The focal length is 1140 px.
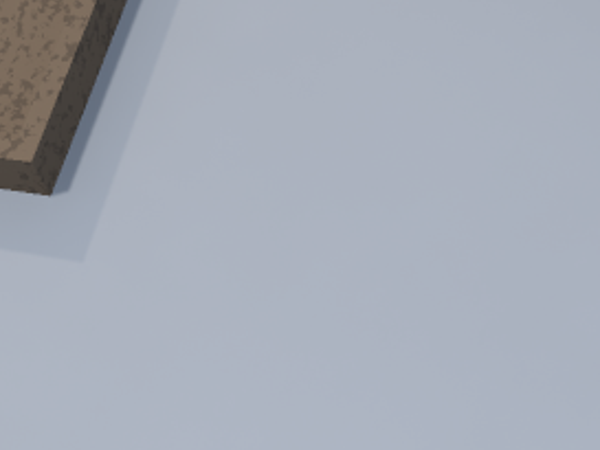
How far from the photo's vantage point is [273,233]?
0.933 ft

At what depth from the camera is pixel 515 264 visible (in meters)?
0.272

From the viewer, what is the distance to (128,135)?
30.6 centimetres

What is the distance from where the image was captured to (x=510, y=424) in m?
0.250

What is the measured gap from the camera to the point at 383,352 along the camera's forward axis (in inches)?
10.38

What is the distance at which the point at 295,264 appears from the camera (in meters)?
0.279
